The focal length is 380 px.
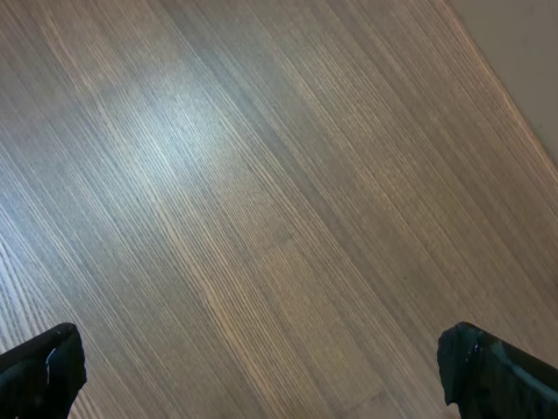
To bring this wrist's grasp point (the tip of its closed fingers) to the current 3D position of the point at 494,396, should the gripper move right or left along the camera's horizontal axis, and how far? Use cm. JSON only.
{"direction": "right", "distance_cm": 4.9}

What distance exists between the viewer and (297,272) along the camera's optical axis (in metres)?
0.351

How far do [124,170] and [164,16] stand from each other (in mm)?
160

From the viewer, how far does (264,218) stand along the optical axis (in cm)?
35.4

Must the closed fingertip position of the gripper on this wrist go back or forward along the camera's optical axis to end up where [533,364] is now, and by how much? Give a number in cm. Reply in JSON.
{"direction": "back", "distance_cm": 2.3}

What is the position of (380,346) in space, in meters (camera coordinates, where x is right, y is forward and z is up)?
(0.094, 0.353, -0.127)

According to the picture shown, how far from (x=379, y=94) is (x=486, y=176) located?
13.9 cm

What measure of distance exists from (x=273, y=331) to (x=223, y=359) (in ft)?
0.164

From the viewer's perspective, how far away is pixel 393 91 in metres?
0.394

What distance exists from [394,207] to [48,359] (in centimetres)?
34.1

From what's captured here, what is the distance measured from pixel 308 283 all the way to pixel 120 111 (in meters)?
0.238

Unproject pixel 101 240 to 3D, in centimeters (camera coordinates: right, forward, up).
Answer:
(-15.8, 32.9, -2.7)

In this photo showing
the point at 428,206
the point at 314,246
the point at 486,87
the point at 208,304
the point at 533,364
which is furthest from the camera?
the point at 486,87

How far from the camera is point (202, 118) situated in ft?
1.179

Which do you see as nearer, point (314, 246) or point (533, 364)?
point (533, 364)

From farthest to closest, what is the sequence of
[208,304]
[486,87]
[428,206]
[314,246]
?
[486,87]
[428,206]
[314,246]
[208,304]

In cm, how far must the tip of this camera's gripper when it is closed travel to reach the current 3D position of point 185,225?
26.1

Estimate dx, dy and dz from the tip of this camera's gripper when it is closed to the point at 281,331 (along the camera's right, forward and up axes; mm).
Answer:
(6, 246, -76)

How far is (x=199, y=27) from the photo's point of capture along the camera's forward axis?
0.373m

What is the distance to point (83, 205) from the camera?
13.04 inches

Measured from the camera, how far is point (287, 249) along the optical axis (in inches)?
13.91

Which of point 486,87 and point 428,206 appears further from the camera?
point 486,87

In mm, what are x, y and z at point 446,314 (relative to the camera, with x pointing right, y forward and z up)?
(162, 367, -102)

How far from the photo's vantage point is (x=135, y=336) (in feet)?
1.057

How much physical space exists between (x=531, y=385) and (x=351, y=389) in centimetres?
30.6

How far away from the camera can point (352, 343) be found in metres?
0.350
